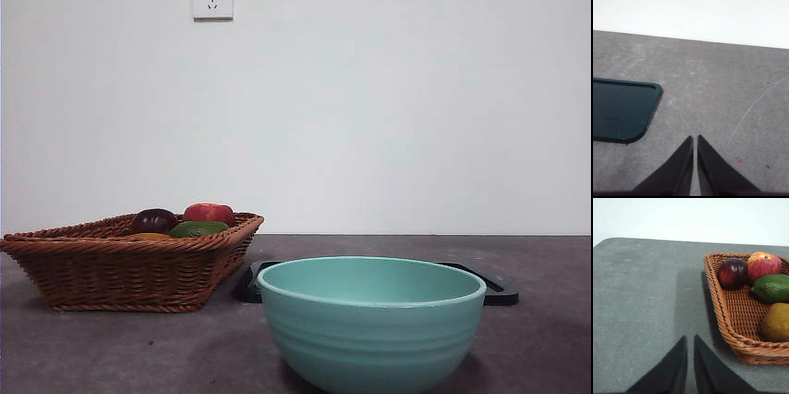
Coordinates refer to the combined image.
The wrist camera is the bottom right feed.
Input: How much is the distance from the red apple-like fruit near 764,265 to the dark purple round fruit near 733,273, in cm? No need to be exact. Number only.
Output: 6
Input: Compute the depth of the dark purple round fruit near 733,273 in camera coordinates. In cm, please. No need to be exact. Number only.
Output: 37
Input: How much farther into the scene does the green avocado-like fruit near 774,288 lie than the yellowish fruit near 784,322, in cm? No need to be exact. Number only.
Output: 8
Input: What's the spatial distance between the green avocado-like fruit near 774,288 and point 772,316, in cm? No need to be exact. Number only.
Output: 9
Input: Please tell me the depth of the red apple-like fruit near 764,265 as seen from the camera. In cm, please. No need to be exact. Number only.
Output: 37
